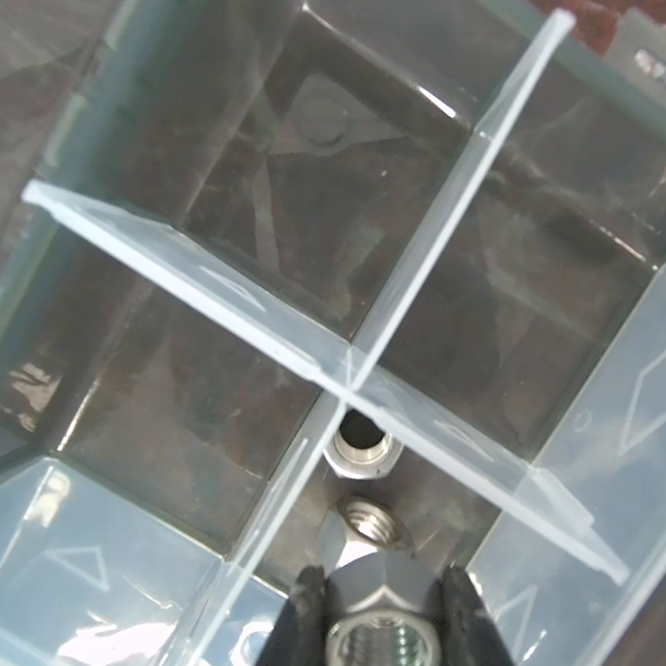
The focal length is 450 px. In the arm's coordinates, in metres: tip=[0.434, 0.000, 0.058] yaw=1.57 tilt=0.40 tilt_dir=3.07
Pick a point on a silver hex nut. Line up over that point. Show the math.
Silver hex nut: pixel (381, 648)
Going straight down, the gripper lands at: (373, 589)
Error right in the image ~ 0.001 m
Error up in the image ~ -0.010 m
Image right, in the arm's axes = (cos(yaw), sin(yaw)) = (cos(1.57), sin(1.57)) = (0.001, 1.000)
Image up, in the arm's axes = (-sin(yaw), cos(yaw)) = (-1.000, 0.001)
Move = error right * image right + error up * image up = 0.001 * (0.001, 1.000) + (-0.010) * (-1.000, 0.001) = (0.010, 0.001) m
Target = tip + move = (0.434, 0.000) + (0.010, 0.001) = (0.444, 0.001) m
Length of the move = sqrt(0.010**2 + 0.001**2) = 0.010 m
Lined up before moving (within 0.02 m)? 0.010 < 0.02, so yes
